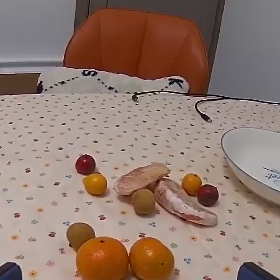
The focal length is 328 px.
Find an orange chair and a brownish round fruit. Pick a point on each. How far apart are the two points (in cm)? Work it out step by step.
Orange chair: pixel (137, 46), depth ~ 107.3 cm
Brownish round fruit: pixel (81, 235), depth ~ 29.6 cm
Difference across the image ~ 54.4 cm
Depth difference = 107.3 - 29.6 = 77.7 cm
Total distance = sqrt(difference across the image**2 + depth difference**2) = sqrt(54.4**2 + 77.7**2) = 94.9 cm
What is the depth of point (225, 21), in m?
1.788
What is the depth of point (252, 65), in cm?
160.0
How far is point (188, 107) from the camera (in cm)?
67.7
